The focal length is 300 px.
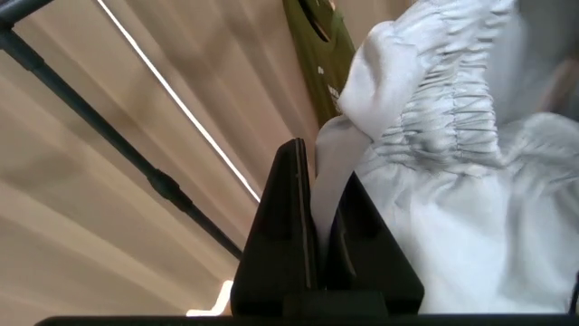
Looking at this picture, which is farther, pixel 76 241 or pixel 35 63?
pixel 76 241

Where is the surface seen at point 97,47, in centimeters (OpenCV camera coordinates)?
(-34.3, -20.7, 52.5)

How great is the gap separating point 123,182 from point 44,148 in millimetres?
160

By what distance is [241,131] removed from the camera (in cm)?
75.5

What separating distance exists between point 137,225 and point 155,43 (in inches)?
17.60

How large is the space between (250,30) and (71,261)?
691mm

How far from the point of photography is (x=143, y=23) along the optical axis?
54.2cm

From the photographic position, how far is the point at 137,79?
579mm

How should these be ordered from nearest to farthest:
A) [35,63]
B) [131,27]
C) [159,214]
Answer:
[35,63]
[131,27]
[159,214]

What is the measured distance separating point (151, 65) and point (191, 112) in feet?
0.418

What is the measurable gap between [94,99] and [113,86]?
0.143ft

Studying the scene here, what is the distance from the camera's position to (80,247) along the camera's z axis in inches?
27.47

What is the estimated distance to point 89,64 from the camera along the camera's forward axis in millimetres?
533

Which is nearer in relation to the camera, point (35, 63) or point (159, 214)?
point (35, 63)

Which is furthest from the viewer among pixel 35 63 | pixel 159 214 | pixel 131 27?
pixel 159 214

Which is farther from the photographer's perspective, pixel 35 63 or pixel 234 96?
pixel 234 96

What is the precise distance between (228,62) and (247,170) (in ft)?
0.985

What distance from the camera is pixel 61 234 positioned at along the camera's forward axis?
0.660 metres

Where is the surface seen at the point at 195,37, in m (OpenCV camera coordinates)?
(-0.186, -0.254, 0.596)

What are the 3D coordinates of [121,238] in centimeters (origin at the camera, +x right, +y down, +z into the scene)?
(-42.1, 19.3, 74.2)

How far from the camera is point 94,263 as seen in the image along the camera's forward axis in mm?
737

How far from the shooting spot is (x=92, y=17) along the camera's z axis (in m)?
0.500

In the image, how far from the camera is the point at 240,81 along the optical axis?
2.244 feet
